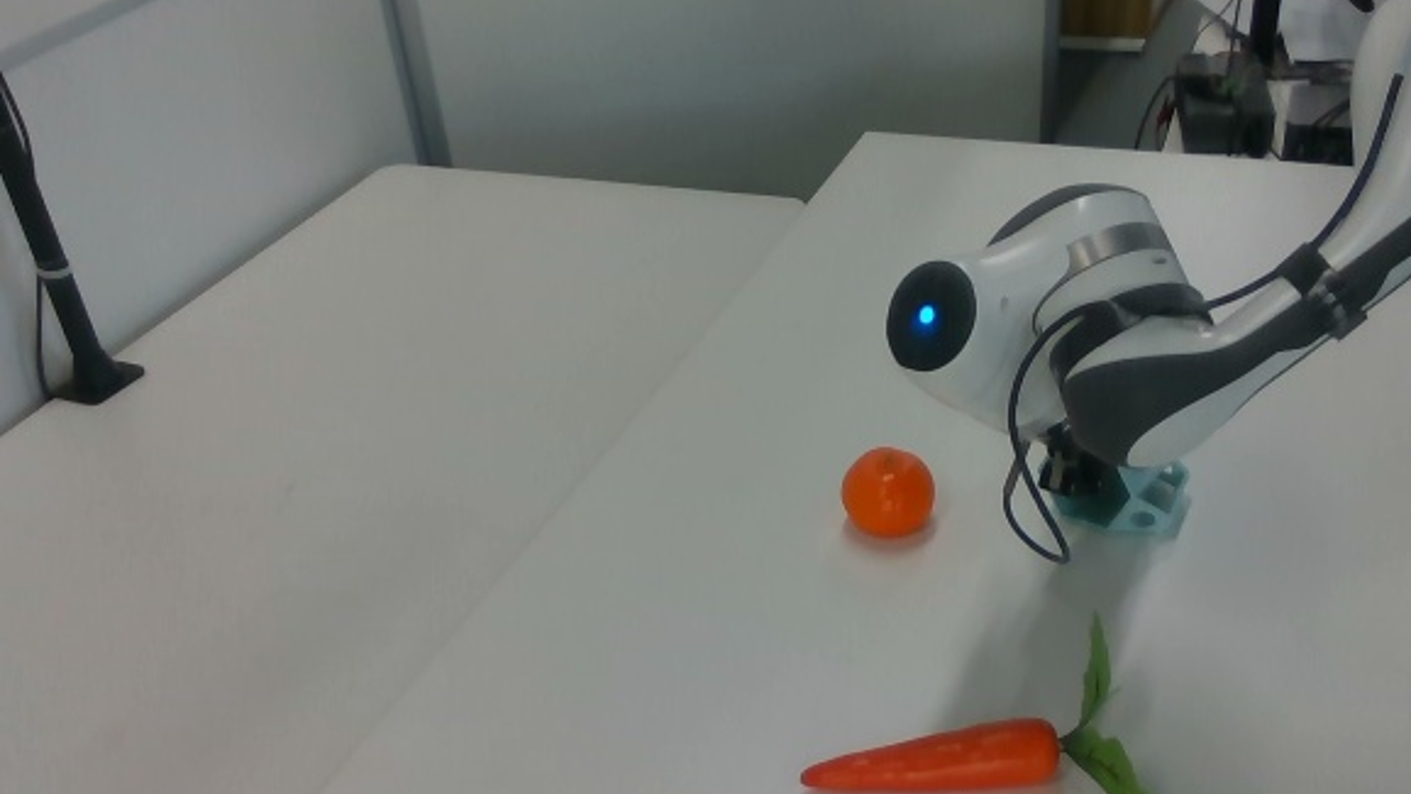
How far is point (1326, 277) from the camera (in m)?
0.833
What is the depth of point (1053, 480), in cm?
112.8
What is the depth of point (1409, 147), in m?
0.810
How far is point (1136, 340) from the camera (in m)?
0.867
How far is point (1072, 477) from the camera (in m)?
1.131
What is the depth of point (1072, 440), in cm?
107.7
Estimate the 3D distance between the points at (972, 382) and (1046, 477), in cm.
23.1
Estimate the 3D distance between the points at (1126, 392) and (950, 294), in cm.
12.1
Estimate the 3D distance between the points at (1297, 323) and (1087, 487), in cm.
32.5
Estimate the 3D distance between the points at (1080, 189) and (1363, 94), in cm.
16.8
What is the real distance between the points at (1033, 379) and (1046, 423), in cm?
6.5
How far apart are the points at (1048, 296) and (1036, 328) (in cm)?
3.5
